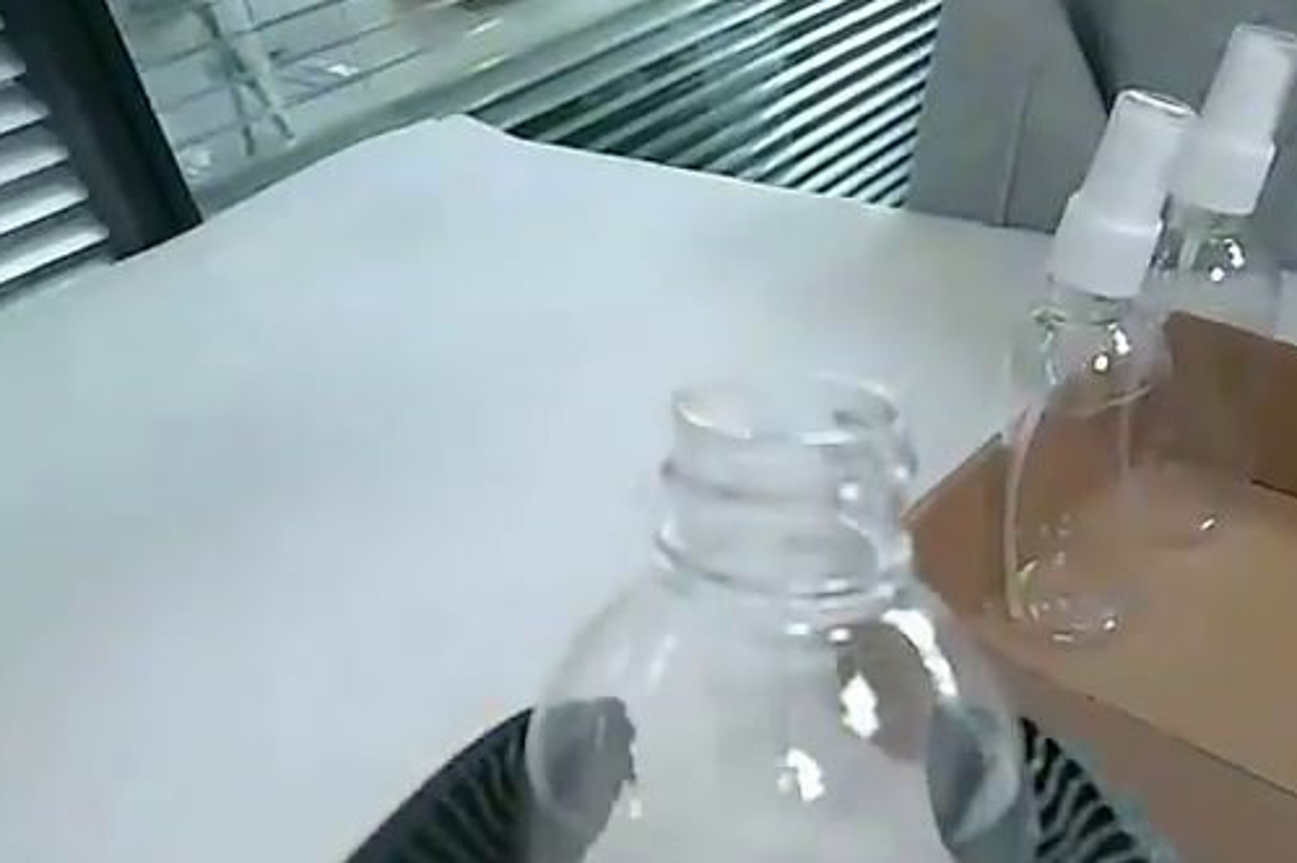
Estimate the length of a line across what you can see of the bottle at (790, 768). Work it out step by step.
Actual span ≈ 4.6 cm
Endpoints: (532, 781), (1023, 758)
Span in pixels = √((1023 − 532)² + (781 − 758)²) = 492 px
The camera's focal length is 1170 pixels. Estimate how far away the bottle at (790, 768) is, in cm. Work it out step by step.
Depth = focal length × actual span / span in pixels = 1170 × 4.6 / 492 = 10.9 cm
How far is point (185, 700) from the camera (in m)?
0.361
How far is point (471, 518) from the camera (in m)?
0.412
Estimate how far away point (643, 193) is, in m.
0.607
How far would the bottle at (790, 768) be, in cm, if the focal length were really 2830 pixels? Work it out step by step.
Depth = focal length × actual span / span in pixels = 2830 × 4.6 / 492 = 26.5 cm
